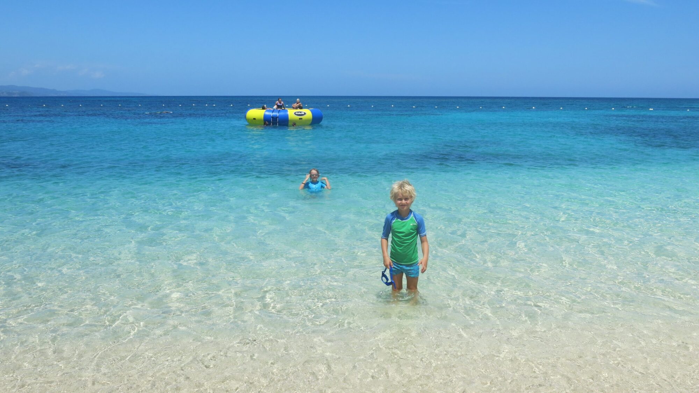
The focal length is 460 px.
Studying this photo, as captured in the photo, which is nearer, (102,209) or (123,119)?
(102,209)

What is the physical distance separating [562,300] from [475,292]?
919 millimetres

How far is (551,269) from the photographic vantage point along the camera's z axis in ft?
19.2

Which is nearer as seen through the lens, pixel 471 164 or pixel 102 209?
pixel 102 209

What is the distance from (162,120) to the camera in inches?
1409

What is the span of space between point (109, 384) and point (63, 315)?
1494 millimetres

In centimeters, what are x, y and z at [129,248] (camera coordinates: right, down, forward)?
(-319, 76, 660)

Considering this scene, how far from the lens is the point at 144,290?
525cm

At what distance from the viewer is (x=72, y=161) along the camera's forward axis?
574 inches

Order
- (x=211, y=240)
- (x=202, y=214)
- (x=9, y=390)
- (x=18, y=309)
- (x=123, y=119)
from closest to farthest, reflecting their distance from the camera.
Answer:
1. (x=9, y=390)
2. (x=18, y=309)
3. (x=211, y=240)
4. (x=202, y=214)
5. (x=123, y=119)

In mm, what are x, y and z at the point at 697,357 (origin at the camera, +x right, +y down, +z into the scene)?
(2951, 1364, 3855)

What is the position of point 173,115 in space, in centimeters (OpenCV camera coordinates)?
(-1644, -751, 4244)

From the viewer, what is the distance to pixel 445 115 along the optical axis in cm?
4731

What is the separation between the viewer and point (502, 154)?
57.1ft

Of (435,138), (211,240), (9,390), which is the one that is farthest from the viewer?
(435,138)

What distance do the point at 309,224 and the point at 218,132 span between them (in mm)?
19468

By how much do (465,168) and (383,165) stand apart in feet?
8.35

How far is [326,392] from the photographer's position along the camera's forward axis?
3.51 m

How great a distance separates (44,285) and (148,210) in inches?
136

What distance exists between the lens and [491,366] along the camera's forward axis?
3777 millimetres

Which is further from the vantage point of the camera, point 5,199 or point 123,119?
point 123,119

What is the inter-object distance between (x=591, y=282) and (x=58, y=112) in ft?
176

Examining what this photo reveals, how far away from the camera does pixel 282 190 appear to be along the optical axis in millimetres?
10555
